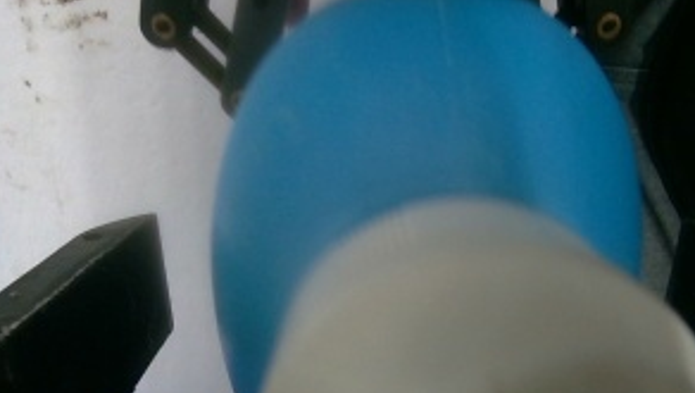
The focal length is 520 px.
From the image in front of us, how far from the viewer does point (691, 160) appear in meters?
0.330

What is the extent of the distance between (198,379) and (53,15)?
7.72 inches

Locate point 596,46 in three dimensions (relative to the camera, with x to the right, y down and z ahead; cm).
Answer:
(5.5, -3.3, 11.4)

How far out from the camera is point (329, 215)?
8.8cm

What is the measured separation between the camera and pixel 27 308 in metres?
0.065

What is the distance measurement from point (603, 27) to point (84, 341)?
0.118m

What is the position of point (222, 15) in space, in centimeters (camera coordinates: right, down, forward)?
(-5.7, -8.3, 24.3)

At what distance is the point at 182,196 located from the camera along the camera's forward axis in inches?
10.29

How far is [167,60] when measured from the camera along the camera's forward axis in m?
0.247

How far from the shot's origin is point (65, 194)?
26.1cm

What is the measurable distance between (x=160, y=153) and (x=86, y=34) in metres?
0.062

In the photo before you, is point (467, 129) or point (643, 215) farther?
point (643, 215)

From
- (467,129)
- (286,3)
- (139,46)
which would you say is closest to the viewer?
(467,129)

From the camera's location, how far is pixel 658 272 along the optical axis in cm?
35.7

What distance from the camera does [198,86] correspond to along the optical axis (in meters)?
0.249
